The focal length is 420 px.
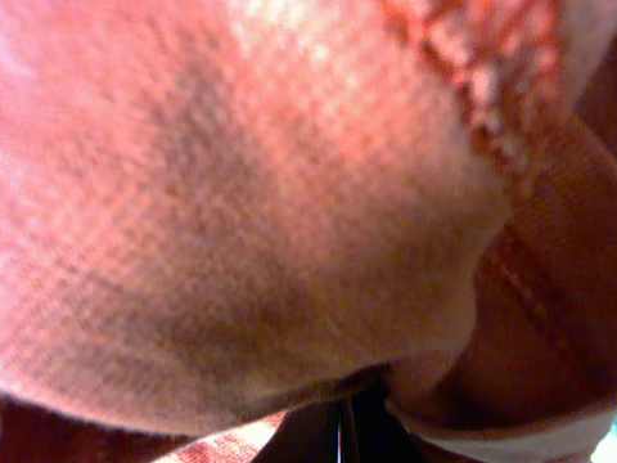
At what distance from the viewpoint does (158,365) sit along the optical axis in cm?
6.3

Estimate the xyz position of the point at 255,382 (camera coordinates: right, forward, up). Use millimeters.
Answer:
(-9, 69, -25)

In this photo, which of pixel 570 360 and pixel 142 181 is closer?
pixel 142 181

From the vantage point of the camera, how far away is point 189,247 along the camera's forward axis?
5.8 cm

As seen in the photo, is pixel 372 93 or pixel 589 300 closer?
pixel 372 93

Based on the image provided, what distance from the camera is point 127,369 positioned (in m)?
0.063

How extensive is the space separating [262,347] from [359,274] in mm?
19

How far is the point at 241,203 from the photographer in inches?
2.25

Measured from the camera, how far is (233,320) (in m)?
0.063

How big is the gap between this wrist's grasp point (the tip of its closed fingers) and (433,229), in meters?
0.049

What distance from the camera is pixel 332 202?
0.058 meters

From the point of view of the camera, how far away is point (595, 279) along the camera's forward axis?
7.2 centimetres

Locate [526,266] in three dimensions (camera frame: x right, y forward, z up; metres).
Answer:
(0.042, 0.077, -0.007)

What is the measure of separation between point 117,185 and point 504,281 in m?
0.069

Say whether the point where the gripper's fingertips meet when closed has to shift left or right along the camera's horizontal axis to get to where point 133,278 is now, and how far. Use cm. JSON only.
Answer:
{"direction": "left", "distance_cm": 3.0}

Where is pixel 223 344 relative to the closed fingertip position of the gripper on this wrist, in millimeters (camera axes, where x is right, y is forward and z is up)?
(-19, -31, 17)

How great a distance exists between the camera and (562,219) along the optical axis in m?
0.073

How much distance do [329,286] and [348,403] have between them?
2.1cm

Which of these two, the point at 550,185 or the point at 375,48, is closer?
the point at 375,48

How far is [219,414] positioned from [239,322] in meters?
0.018

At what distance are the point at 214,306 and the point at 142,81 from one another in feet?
0.103

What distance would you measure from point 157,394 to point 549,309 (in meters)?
0.071

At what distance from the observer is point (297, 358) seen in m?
0.068

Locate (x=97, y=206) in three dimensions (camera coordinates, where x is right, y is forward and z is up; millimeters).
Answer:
(-27, 55, 3)
